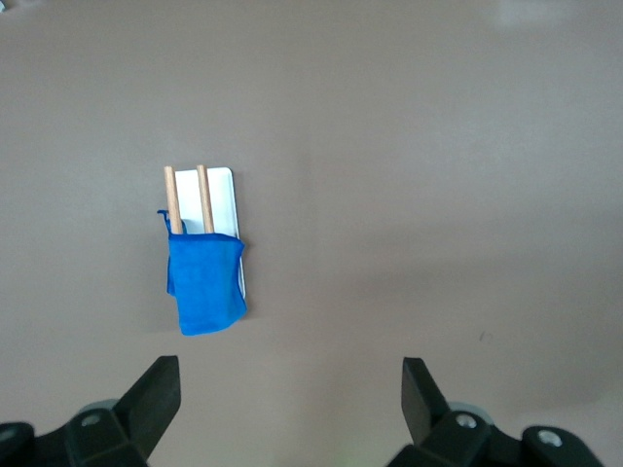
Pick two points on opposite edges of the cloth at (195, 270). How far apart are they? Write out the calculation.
Physical size ~ 11.0 cm
Edge pixels: (167, 274), (238, 266)
Size in pixels = sqrt((238 - 167)**2 + (274 - 266)**2) = 71 px
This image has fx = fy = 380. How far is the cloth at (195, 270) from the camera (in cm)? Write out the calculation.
Distance from the camera = focal length * physical size / size in pixels = 380 * 11.0 / 71 = 58.9 cm
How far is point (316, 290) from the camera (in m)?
0.703
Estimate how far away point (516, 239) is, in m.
0.721
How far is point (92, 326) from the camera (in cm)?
68.1
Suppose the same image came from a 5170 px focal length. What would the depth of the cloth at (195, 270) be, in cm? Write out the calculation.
Distance from the camera = focal length * physical size / size in pixels = 5170 * 11.0 / 71 = 801.0 cm
